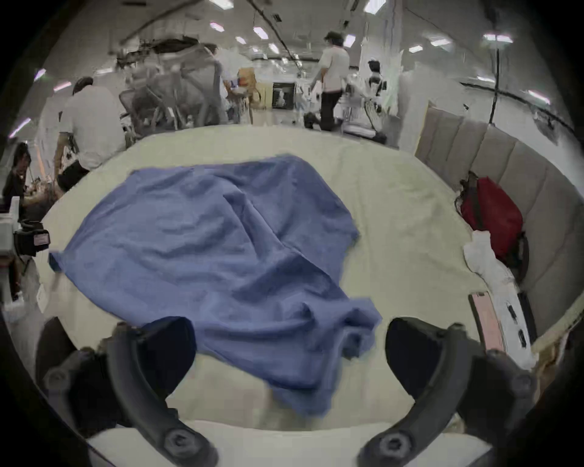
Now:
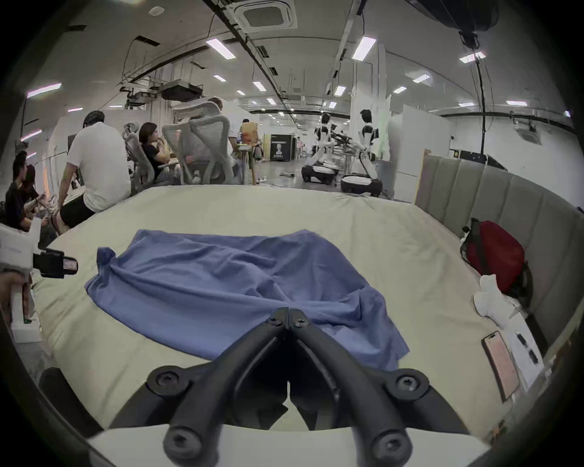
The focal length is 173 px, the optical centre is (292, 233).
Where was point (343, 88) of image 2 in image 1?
[353, 39]
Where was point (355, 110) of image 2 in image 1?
[363, 60]
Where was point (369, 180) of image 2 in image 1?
[373, 132]
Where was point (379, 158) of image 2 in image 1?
[386, 111]
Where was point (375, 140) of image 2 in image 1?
[382, 92]
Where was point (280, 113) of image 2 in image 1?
[284, 60]
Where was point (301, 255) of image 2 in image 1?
[275, 174]
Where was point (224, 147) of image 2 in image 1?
[217, 90]
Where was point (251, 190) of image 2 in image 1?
[243, 129]
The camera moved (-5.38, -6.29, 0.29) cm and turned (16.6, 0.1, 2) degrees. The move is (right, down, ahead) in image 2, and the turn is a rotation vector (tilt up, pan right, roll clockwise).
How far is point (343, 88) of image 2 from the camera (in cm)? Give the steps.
Match in image 1: (353, 39)
Lens distortion: too large to triangulate
Estimated depth ≈ 477.0 cm
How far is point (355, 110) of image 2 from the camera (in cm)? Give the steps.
Match in image 1: (363, 60)
Lens distortion: too large to triangulate
Estimated depth ≈ 434.7 cm
